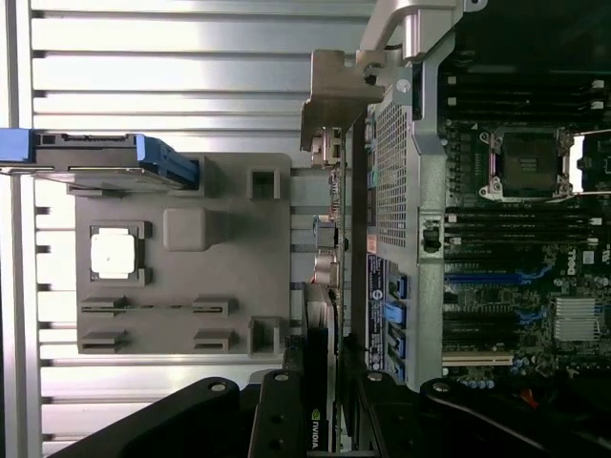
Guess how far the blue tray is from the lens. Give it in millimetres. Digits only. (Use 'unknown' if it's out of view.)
unknown
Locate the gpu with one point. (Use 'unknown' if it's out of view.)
(331,286)
